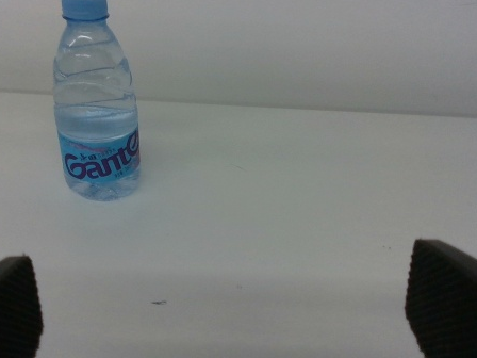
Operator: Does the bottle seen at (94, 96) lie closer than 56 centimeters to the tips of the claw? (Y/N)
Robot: Y
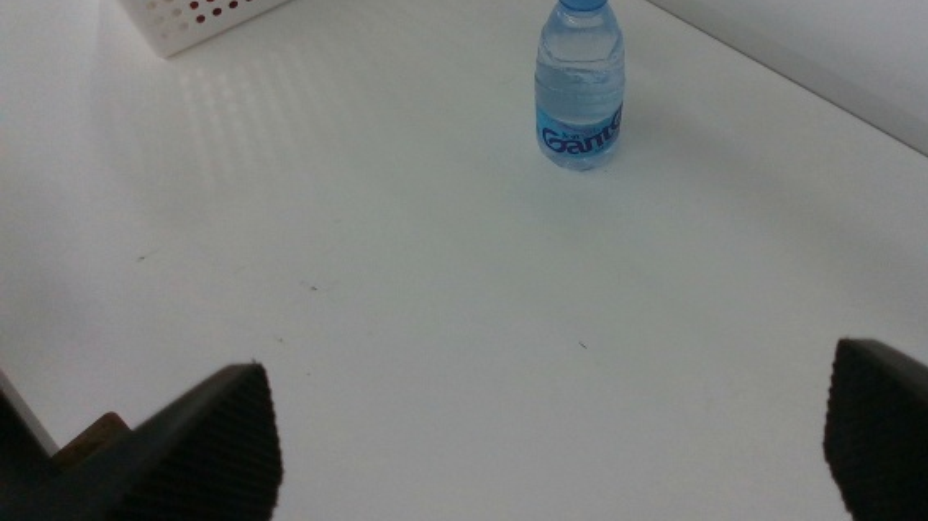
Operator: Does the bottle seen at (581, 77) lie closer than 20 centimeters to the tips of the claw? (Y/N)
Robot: N
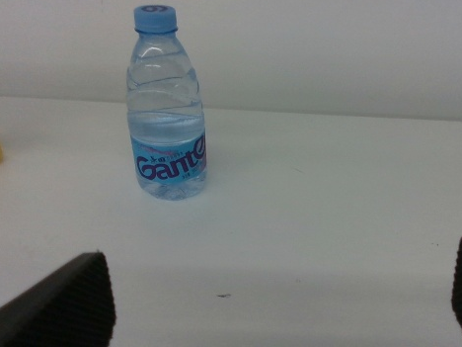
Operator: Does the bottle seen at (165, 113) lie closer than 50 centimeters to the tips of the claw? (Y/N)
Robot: Y
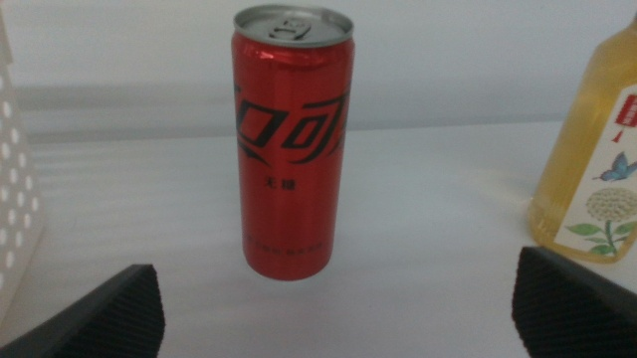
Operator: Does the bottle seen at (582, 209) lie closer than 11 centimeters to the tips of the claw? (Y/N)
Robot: N
